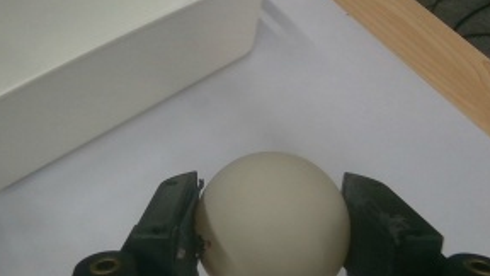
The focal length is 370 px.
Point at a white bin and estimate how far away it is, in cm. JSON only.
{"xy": [21, 62], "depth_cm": 30.5}
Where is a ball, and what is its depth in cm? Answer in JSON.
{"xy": [271, 213], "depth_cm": 8.7}
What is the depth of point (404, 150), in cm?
31.4
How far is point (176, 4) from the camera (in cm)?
35.8
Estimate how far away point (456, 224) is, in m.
0.289
